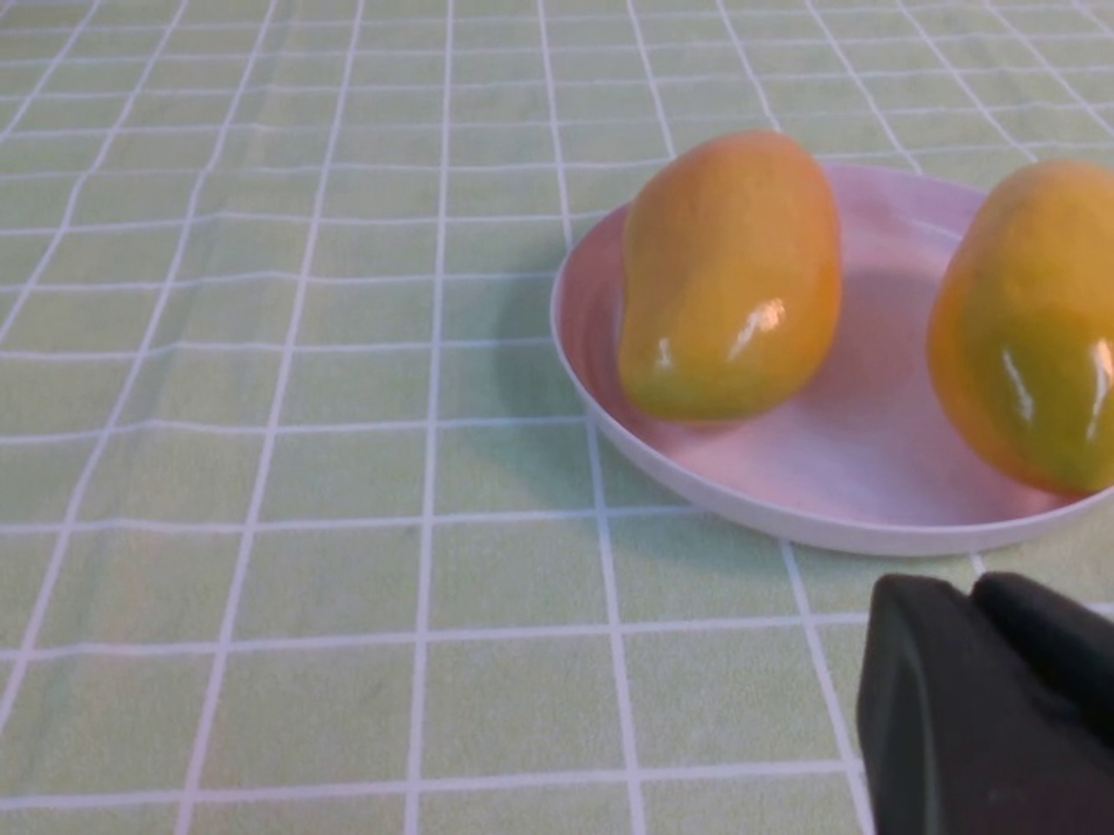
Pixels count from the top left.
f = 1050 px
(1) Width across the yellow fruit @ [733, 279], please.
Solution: 6 centimetres wide.
